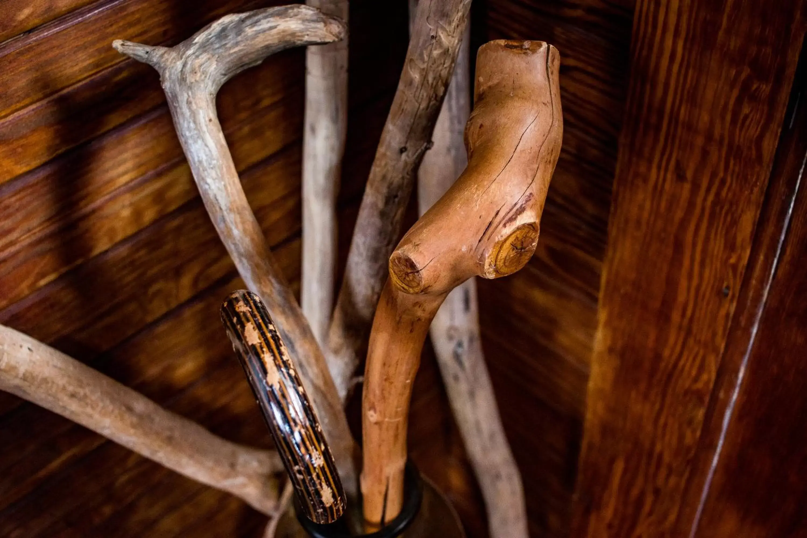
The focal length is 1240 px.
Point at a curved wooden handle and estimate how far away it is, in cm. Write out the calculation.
Position in the image: (462, 242)
Opposite edges: (365, 516), (546, 44)
Size in pixels = √((546 − 365)² + (516 − 44)²) = 506 px
Actual size ≈ 34.0 cm
Depth = focal length × actual size / size in pixels = 1240 × 34.0 / 506 = 83.3 cm
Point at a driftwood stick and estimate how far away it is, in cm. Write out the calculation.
Position in the image: (222, 178)
Opposite edges: (210, 25), (351, 493)
Size in pixels = √((351 − 210)² + (493 − 25)²) = 489 px
Actual size ≈ 36.0 cm
Depth = focal length × actual size / size in pixels = 1240 × 36.0 / 489 = 91.3 cm
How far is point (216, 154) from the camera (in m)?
0.913
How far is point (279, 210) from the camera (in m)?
1.167
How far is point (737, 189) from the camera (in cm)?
98.8
